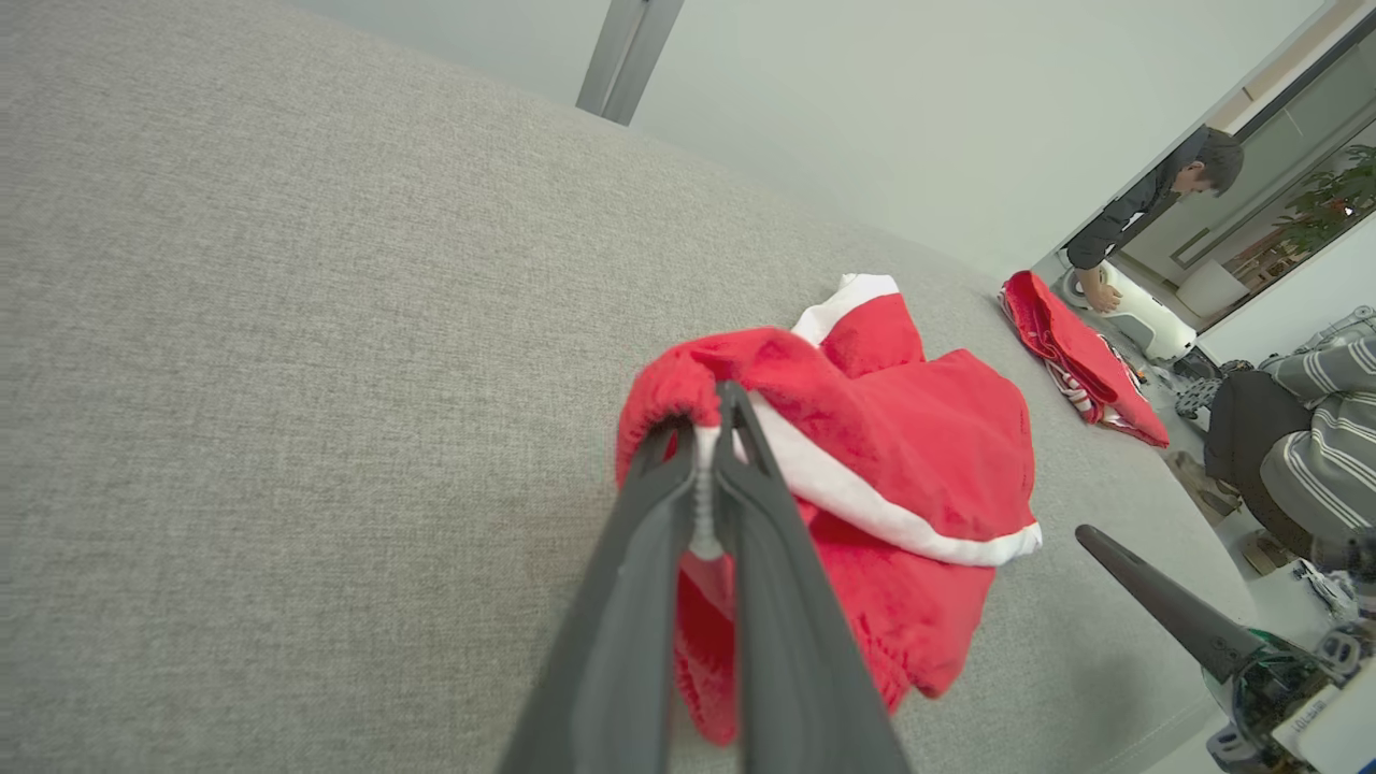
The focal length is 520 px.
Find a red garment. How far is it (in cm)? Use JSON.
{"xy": [1091, 374], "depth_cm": 48.0}
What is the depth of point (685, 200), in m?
0.368
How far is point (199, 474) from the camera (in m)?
0.141
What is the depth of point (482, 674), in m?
0.149
